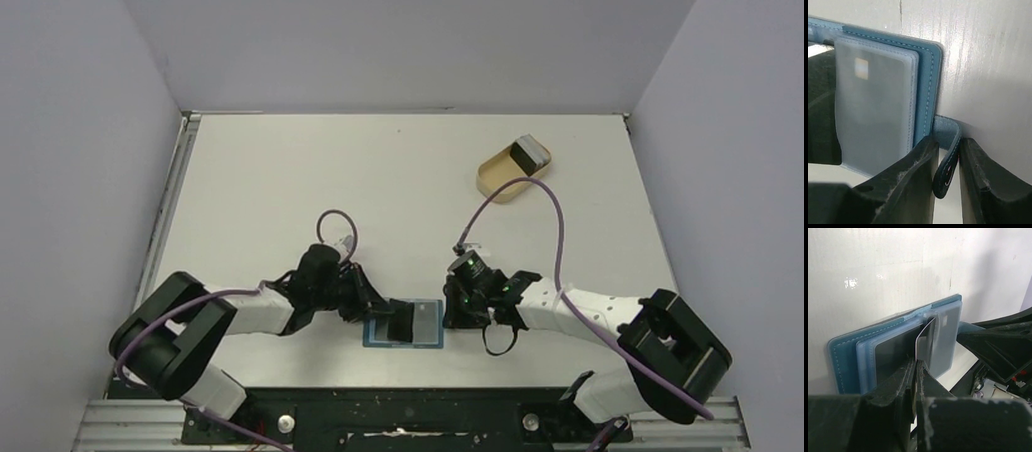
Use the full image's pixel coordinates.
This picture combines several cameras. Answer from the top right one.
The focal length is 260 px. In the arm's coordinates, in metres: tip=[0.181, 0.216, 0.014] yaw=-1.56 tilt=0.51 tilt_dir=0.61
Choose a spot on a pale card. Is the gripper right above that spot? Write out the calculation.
Pale card: pixel (873, 109)
Going straight down, the gripper lands at: (948, 142)
Error right in the picture: about -0.044 m
Error up in the picture: about 0.017 m
Picture right, in the arm's axes = (cos(yaw), sin(yaw)) = (cos(-1.56), sin(-1.56)) = (0.011, -1.000)
Picture up, in the arm's axes = (-sin(yaw), cos(yaw)) = (1.000, 0.011)
Move = error right * picture right + error up * picture up = -0.044 * (0.011, -1.000) + 0.017 * (1.000, 0.011) = (0.017, 0.044) m
New position = tip + move = (0.181, 0.216) + (0.017, 0.044) = (0.198, 0.260) m
Distance to move = sqrt(0.017^2 + 0.044^2) = 0.047 m
Lined up (within 0.02 m)? 0.047 >= 0.02, so no
